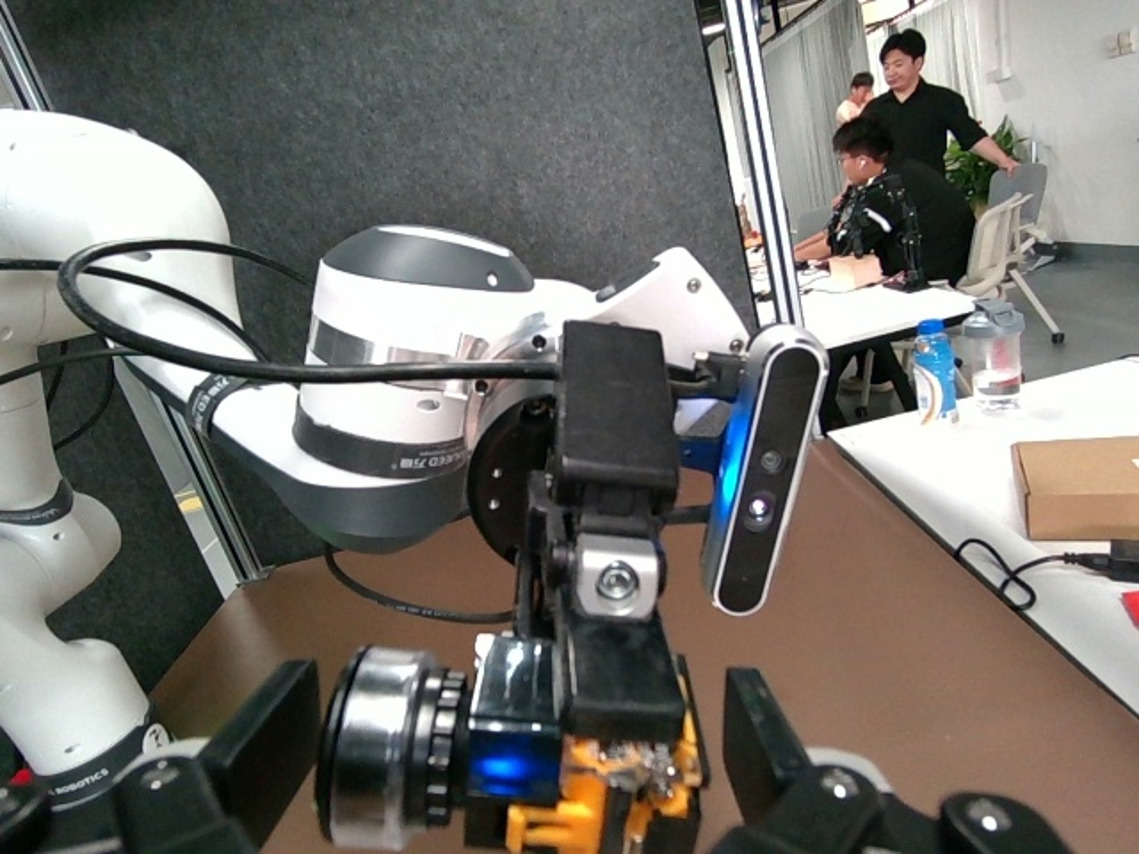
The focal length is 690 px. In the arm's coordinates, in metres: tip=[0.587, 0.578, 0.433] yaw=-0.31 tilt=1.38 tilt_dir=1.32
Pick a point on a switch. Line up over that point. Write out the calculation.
Switch: at (534, 757)
Spot straight below the gripper: (537, 705)
Gap right in the image ≈ -0.003 m
Gap up in the image ≈ -0.008 m
Image right, in the arm's axes = (cos(yaw), sin(yaw)) = (cos(-0.31), sin(-0.31)) = (0.952, -0.305)
Image up, in the arm's axes = (-sin(yaw), cos(yaw)) = (0.305, 0.952)
Move = gap right · image right + gap up · image up = -0.003 · (0.952, -0.305) + (-0.008) · (0.305, 0.952) = (-0.005, -0.007) m
New position = tip + move = (0.587, 0.578) + (-0.005, -0.007) = (0.582, 0.571) m
Distance to move = √((-0.005)² + (-0.007)²) = 0.009 m
Lined up already (within 0.02 m)? 0.009 < 0.02, so yes
